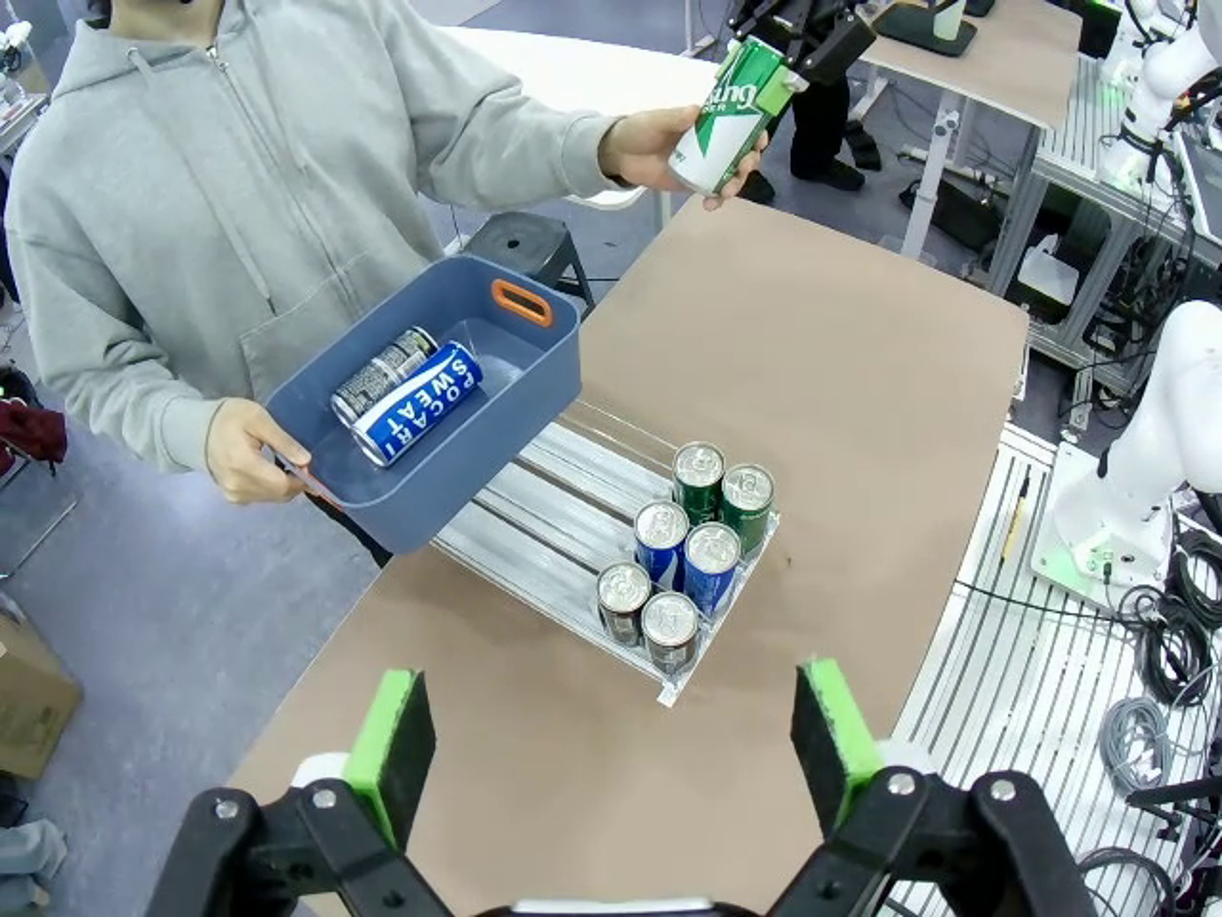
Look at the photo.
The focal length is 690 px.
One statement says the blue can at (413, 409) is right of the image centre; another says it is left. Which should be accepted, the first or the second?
the second
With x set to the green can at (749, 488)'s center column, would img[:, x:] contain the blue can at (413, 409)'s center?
no
